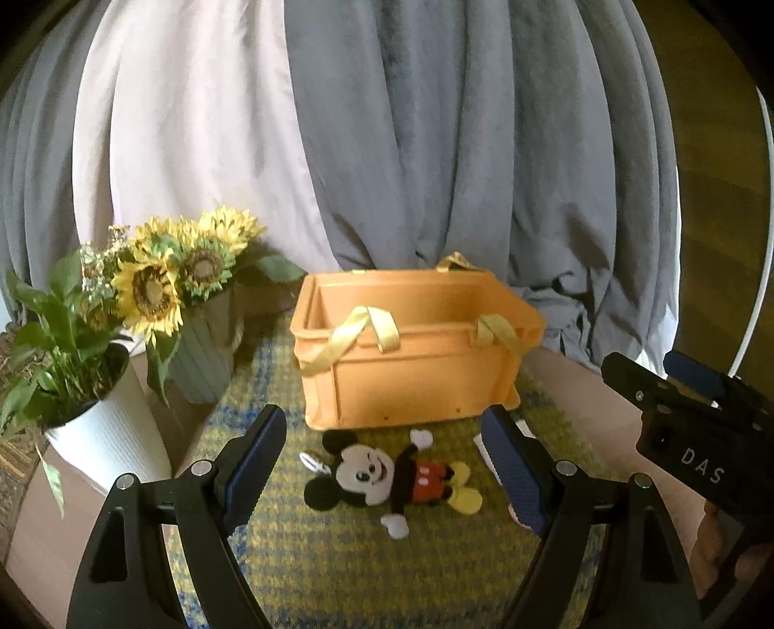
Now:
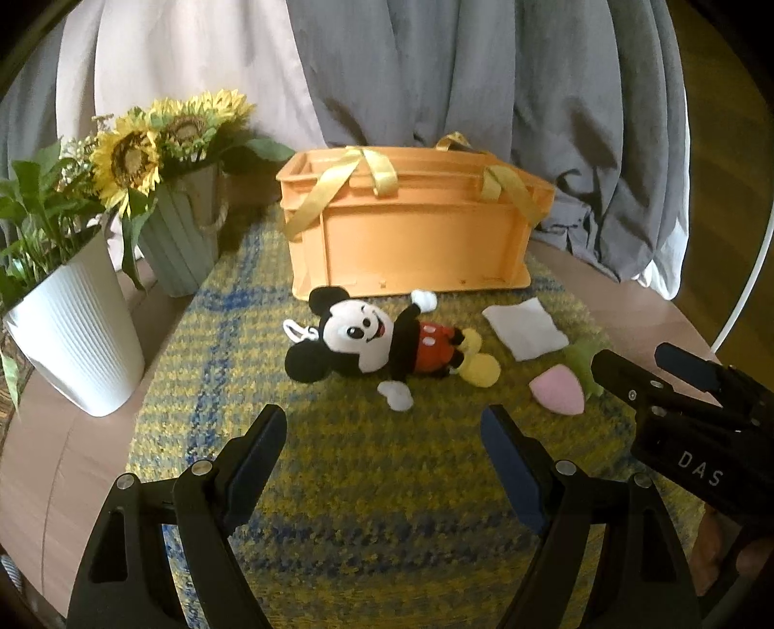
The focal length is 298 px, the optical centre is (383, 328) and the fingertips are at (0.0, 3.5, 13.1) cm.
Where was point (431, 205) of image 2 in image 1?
[430, 355]
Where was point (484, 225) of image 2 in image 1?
[478, 363]
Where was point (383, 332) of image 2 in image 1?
[385, 475]
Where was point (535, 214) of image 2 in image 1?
[525, 350]
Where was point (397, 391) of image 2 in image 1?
[396, 523]
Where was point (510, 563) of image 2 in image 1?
out of view
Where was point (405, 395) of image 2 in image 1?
[403, 526]
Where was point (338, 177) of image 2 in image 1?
[347, 336]
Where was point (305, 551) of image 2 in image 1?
out of view
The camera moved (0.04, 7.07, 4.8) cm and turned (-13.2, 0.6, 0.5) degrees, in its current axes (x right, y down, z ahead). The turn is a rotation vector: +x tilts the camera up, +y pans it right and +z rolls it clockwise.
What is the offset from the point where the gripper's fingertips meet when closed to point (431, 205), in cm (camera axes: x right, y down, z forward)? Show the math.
Match in image 1: (430, 355)
Lens distortion: too large to triangulate
Estimated depth: about 26.3 cm
Right of the camera: about 4.5 cm
Down from the camera: about -11.6 cm
Offset = (right, down, depth) - fingertips = (4.5, -11.6, 26.3) - (0.0, 3.5, 13.1) = (4.5, -15.1, 13.2) cm
Between the fingers? no
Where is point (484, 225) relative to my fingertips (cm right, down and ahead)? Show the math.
Match in image 1: (478, 363)
Lens distortion: too large to triangulate
Estimated depth: about 28.4 cm
Right of the camera: about 10.6 cm
Down from the camera: about -10.7 cm
Offset = (right, down, depth) - fingertips = (10.6, -10.7, 28.4) - (0.0, 3.5, 13.1) = (10.6, -14.2, 15.3) cm
Between the fingers? no
